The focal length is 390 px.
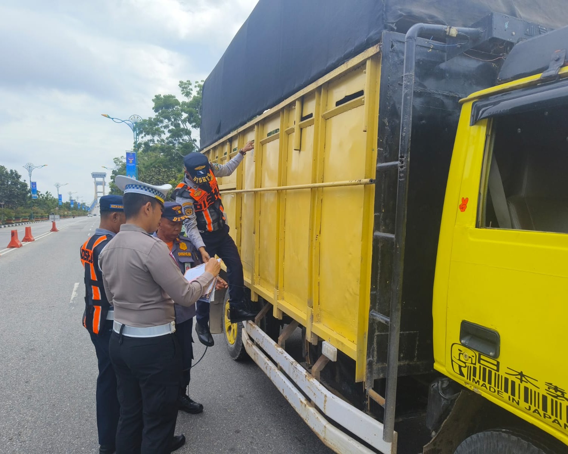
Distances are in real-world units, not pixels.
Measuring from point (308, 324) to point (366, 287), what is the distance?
2.26ft

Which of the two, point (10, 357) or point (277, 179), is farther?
point (10, 357)

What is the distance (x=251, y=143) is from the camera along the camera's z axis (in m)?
3.88

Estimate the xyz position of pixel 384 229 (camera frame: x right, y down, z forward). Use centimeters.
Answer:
(50, 1, 190)

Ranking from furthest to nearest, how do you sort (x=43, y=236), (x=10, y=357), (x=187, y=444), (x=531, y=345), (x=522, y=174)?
(x=43, y=236)
(x=10, y=357)
(x=187, y=444)
(x=522, y=174)
(x=531, y=345)

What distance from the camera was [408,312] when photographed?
6.40 feet

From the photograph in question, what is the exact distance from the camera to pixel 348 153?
7.18 feet

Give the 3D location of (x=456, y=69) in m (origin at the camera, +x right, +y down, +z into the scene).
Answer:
(0.88, -0.80, 1.97)

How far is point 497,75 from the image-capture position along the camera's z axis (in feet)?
6.68

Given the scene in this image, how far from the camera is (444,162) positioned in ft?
6.39

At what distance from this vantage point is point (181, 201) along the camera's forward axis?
3709mm

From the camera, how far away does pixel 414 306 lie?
6.43 feet

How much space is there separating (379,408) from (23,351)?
4.85m

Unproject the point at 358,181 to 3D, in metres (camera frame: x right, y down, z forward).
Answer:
(0.38, -0.24, 1.99)

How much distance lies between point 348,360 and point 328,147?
1324 millimetres

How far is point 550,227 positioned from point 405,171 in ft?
2.61

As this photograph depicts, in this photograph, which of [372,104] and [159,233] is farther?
[159,233]

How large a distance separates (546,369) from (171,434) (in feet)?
7.15

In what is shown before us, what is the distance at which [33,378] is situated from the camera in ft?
13.8

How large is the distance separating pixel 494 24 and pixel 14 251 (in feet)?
56.6

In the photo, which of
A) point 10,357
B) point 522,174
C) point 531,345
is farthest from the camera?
point 10,357

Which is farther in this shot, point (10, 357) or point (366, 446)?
point (10, 357)

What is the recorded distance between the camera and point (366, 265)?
199cm
